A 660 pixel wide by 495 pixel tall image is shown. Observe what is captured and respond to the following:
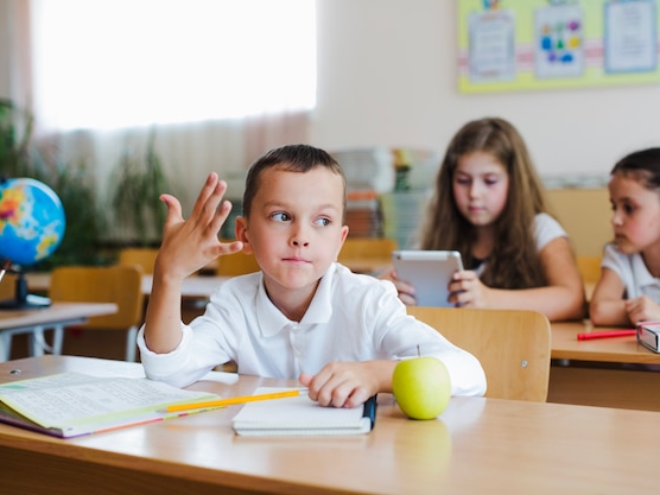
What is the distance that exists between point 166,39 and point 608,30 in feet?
9.94

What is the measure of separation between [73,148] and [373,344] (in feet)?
17.4

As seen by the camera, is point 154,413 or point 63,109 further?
point 63,109

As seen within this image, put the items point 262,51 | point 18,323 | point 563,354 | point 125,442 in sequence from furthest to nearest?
point 262,51
point 18,323
point 563,354
point 125,442

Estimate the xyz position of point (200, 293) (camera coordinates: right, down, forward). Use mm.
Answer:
(-496, 177, 3147)

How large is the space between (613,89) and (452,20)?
1006 millimetres

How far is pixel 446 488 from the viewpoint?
2.61ft

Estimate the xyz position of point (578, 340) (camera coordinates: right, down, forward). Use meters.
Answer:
(0.58, 0.22, 1.91)

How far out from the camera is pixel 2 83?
21.5 ft

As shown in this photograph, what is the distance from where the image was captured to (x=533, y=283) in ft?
7.83

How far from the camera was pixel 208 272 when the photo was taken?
4.78 metres

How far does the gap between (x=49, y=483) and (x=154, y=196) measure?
4479mm

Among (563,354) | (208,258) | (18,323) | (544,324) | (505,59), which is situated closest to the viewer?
(208,258)

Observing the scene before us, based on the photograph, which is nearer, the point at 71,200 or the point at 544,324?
the point at 544,324

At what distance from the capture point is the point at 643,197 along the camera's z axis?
7.37 feet

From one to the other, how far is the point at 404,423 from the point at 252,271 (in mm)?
2783

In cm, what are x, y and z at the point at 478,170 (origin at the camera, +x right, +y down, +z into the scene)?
(45, -23, 246)

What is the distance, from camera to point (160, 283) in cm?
130

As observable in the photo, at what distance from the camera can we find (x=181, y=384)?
1.36 meters

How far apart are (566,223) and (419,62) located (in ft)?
4.53

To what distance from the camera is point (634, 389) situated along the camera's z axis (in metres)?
1.92

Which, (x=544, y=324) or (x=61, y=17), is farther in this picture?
(x=61, y=17)

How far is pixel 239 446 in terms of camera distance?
950 millimetres
